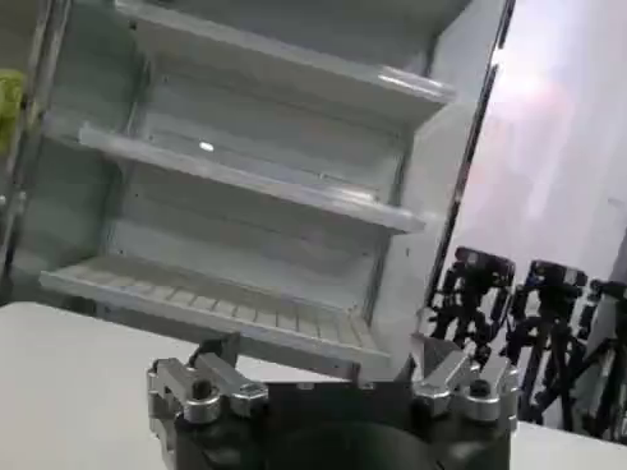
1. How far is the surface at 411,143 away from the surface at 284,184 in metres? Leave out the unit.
0.58
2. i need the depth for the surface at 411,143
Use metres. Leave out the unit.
1.43
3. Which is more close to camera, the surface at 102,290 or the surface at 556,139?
surface at 102,290
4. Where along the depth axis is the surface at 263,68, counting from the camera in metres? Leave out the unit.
1.19
